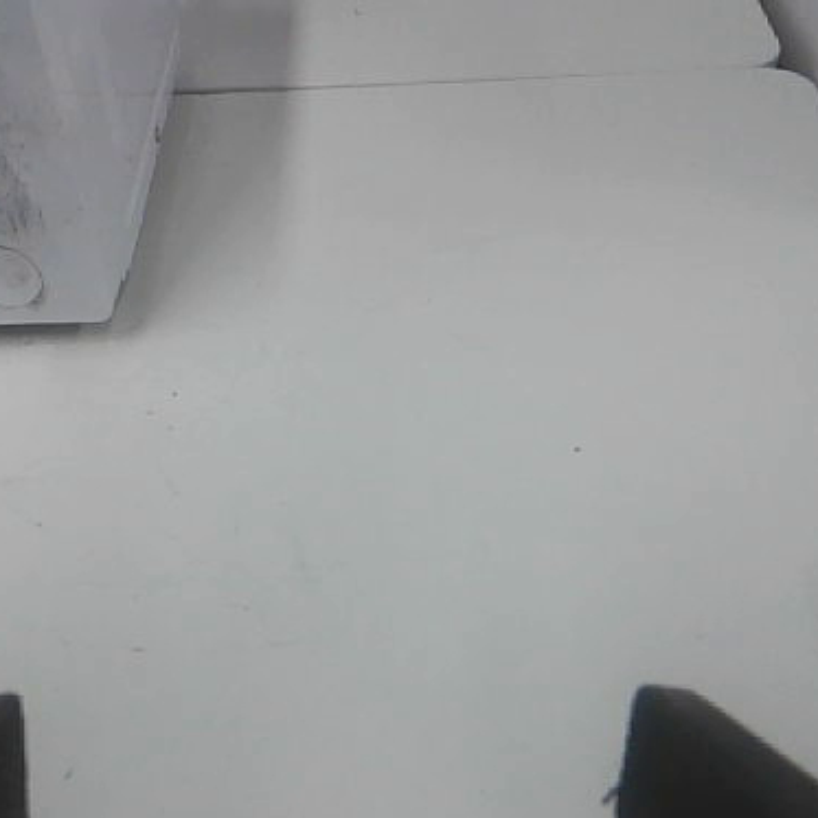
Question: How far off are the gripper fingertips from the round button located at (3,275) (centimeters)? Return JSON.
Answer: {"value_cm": 44.0}

